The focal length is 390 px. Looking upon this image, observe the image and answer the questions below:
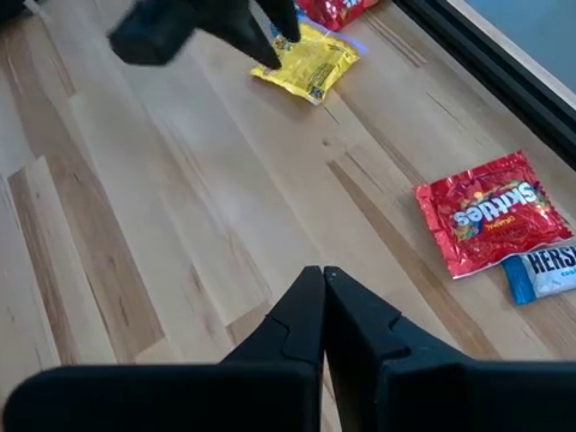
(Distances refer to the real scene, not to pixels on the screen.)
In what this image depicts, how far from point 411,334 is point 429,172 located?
0.826ft

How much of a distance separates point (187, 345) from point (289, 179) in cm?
15.2

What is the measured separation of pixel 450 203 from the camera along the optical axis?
27.9cm

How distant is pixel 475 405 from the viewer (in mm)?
35

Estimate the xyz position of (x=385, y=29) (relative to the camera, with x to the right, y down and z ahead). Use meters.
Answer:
(0.088, -0.168, 0.348)

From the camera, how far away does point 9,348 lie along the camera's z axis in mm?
325

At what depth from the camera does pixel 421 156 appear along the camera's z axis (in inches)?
11.91

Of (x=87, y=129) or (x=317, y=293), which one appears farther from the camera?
(x=87, y=129)

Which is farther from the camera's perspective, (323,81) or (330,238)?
(323,81)

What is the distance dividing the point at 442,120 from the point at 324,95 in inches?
3.92

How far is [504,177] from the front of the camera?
27.7 centimetres

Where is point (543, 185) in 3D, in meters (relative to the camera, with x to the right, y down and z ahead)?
(0.182, -0.022, 0.275)

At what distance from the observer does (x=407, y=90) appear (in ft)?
1.063

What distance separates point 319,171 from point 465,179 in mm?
110

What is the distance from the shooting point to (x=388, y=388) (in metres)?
0.056

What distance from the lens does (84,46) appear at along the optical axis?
0.429 m

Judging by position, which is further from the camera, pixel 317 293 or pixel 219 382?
pixel 317 293
